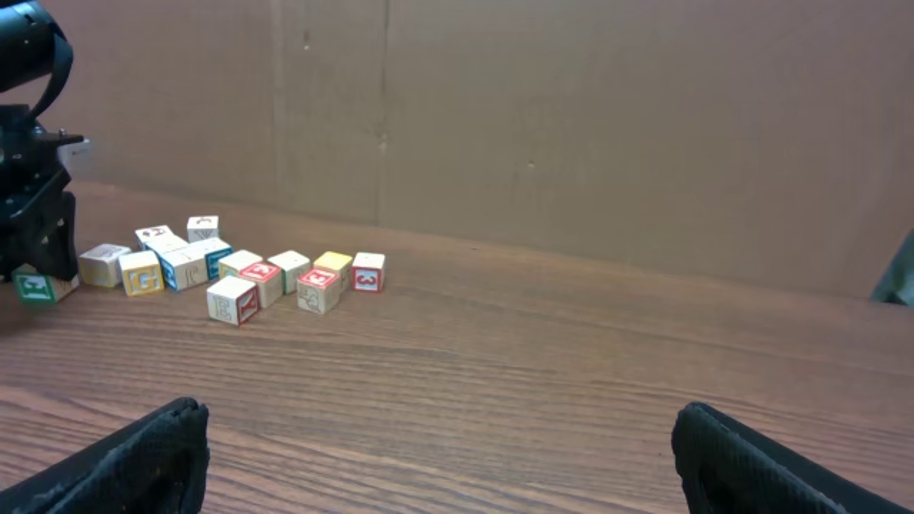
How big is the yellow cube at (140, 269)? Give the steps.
Actual size ~ 3.8 cm
Endpoints: (137, 253), (146, 292)
Apparent size = sqrt((146 - 137)**2 + (292 - 253)**2) = 40 px
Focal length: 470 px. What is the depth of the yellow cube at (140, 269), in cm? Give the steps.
Distance = focal length * actual size / apparent size = 470 * 3.8 / 40 = 44.6 cm
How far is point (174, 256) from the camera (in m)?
0.45
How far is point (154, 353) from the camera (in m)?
0.36
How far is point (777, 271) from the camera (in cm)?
59.6
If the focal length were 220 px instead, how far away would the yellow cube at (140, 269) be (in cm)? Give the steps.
Distance = focal length * actual size / apparent size = 220 * 3.8 / 40 = 20.9 cm
